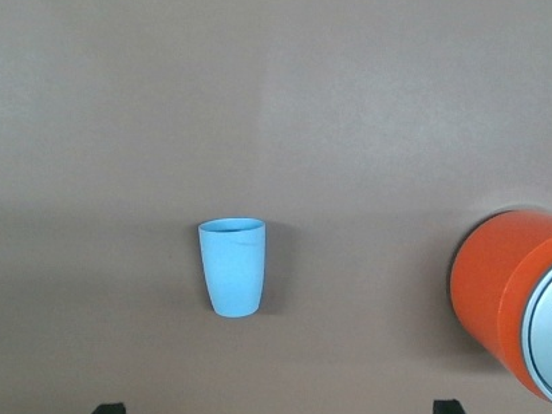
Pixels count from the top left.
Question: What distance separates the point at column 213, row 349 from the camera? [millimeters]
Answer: 667 mm

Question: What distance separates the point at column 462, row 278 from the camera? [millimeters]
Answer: 594 mm

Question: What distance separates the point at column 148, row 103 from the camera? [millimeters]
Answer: 640 mm

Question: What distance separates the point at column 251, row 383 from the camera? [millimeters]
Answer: 669 mm

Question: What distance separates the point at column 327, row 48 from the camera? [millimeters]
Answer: 621 mm

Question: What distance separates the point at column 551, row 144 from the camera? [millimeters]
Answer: 615 mm

